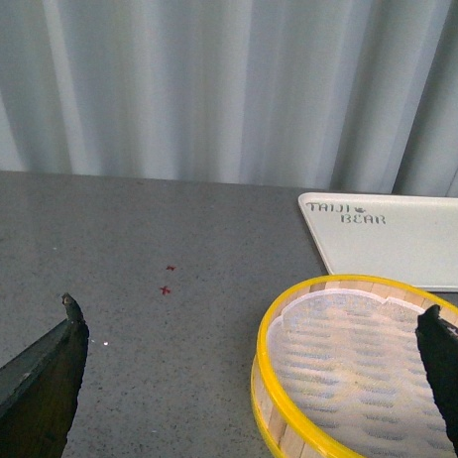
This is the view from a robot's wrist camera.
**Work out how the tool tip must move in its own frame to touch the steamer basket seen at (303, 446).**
Right by 53mm, down by 186mm and forward by 87mm

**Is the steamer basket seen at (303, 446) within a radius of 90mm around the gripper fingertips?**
No

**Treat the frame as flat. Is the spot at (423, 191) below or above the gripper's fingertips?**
Above

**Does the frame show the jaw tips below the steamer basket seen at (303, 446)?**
No

